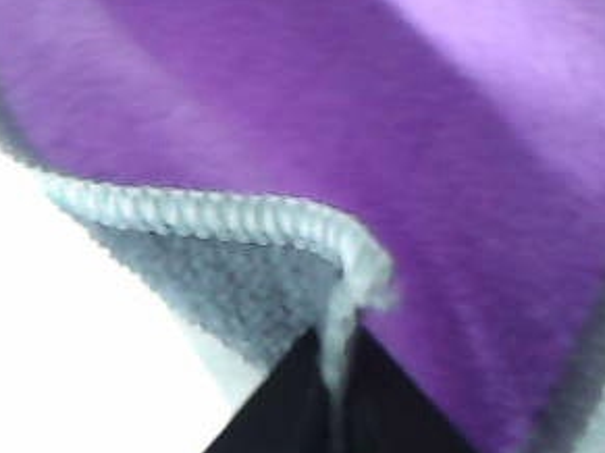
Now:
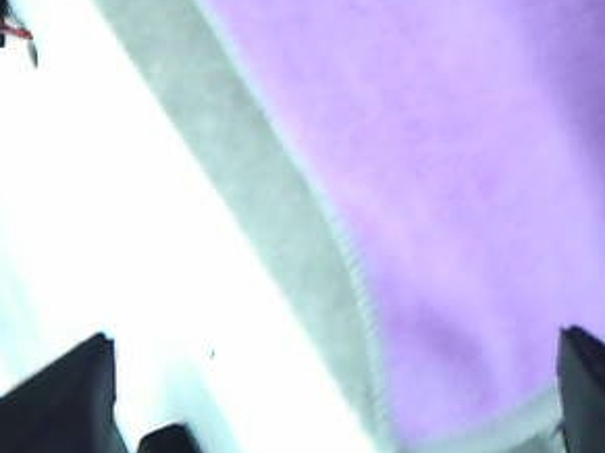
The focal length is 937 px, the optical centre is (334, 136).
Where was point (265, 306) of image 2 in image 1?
[192, 398]
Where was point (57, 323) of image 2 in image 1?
[16, 426]
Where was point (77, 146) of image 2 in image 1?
[18, 248]
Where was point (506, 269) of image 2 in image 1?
hidden
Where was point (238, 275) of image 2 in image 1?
[166, 368]
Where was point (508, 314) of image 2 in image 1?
hidden
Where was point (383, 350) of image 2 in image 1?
hidden
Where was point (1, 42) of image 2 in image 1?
out of view
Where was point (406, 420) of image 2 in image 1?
out of view
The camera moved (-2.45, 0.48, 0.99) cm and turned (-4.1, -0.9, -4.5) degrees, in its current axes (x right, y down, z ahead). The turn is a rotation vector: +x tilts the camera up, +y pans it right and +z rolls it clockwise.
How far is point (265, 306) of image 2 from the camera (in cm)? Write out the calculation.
Match in image 1: (192, 398)
Lens distortion: small
With the camera's turn undone = (192, 398) rotated by (4.1, 0.9, 4.5) degrees = (192, 315)
Disparity in x = 192 - 265 = -73 px
Pixels from centre = 192 - 334 = -142 px
Depth = (focal length × move right - pixels from centre × move ahead) / disparity = (937 × (-2.45) - (-142) × 0.99) / (-73) = (-2295.65 - (-140.58)) / (-73) = -2155.07 / (-73) = 29.5 cm
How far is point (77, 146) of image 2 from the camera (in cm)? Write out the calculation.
Match in image 1: (18, 248)
Lens distortion: small
With the camera's turn undone = (18, 248) rotated by (4.1, 0.9, 4.5) degrees = (31, 156)
Disparity in x = 31 - 77 = -46 px
Pixels from centre = 31 - 334 = -303 px
Depth = (focal length × move right - pixels from centre × move ahead) / disparity = (937 × (-2.45) - (-303) × 0.99) / (-46) = (-2295.65 - (-299.97)) / (-46) = -1995.68 / (-46) = 43.4 cm
